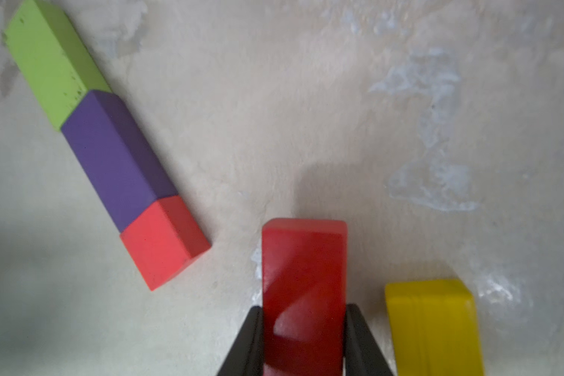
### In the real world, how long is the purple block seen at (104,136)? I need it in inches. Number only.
2.4

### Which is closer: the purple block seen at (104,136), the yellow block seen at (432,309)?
yellow block

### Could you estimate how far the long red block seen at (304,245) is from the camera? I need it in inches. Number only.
3.4

